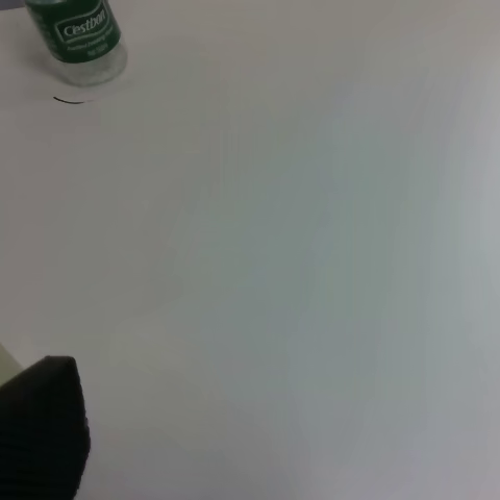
how far is the bottle in front of gripper along the direction its pointing
Report lengths in cm. Roughly is fine. Leave out the unit.
38
camera view, up or down, to get the fingers pointed at the bottle
up
With respect to the gripper, is the bottle located on the left or on the right?
left
